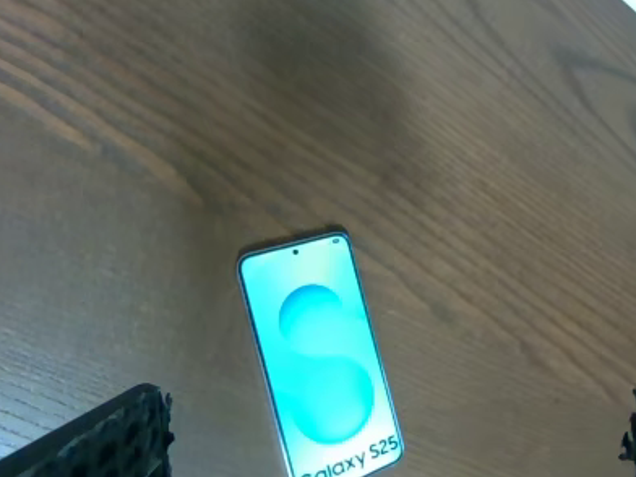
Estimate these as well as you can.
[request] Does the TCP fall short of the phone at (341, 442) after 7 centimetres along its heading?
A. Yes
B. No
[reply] A
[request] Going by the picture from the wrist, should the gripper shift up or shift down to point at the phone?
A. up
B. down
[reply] B
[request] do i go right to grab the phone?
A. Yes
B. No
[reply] B
